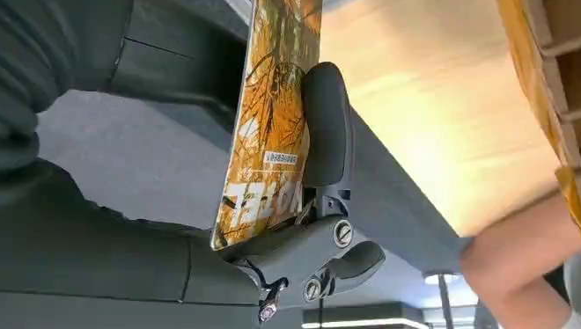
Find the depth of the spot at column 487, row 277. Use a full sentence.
The camera is separated from the spot at column 487, row 277 by 0.503m.
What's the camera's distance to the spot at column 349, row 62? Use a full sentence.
Measured from the camera, the spot at column 349, row 62 is 0.249m away.
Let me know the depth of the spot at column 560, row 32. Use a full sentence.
The distance from the camera to the spot at column 560, row 32 comes out to 0.112m.
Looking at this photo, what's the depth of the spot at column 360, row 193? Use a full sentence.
The distance from the camera to the spot at column 360, row 193 comes out to 2.213m.
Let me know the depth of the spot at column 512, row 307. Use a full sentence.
Along the camera's viewing axis, the spot at column 512, row 307 is 0.504m out.
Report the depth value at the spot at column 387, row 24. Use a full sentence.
By my estimate, the spot at column 387, row 24 is 0.221m from the camera.
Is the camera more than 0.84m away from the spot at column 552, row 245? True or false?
false
